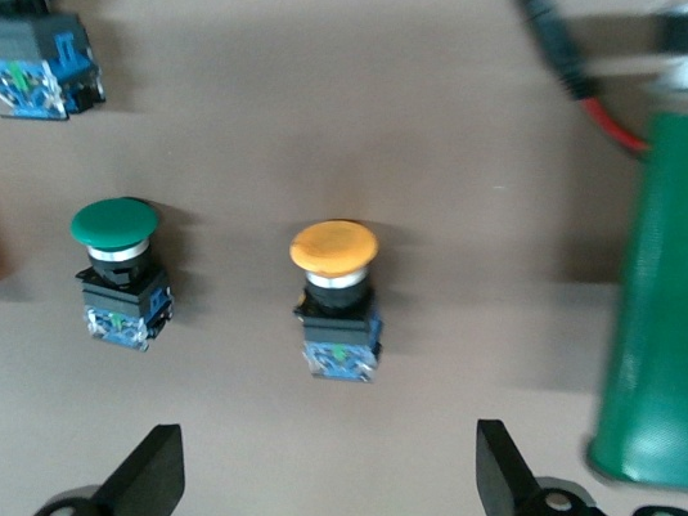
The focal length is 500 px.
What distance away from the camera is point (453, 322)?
262mm

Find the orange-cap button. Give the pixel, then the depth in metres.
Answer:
(334,301), 0.235 metres

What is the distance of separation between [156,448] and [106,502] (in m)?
0.021

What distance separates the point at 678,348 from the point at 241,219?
19.6cm

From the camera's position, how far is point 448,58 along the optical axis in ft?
0.638

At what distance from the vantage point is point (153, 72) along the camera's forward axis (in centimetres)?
22.5

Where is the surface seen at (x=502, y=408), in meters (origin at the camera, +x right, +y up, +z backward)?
(0.091, -0.087, -0.285)

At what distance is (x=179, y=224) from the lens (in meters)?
0.266

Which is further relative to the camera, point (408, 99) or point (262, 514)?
point (262, 514)

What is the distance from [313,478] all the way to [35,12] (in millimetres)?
315

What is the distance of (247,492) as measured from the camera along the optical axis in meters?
0.382

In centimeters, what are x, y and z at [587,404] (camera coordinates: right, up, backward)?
(13.4, -8.1, -27.1)

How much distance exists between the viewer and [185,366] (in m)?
0.323

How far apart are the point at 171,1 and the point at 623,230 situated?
218 mm

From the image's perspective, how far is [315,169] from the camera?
9.16 inches

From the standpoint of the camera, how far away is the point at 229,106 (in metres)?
0.225

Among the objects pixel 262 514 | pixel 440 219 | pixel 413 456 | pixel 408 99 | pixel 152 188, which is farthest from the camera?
pixel 262 514

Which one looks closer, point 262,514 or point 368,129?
point 368,129
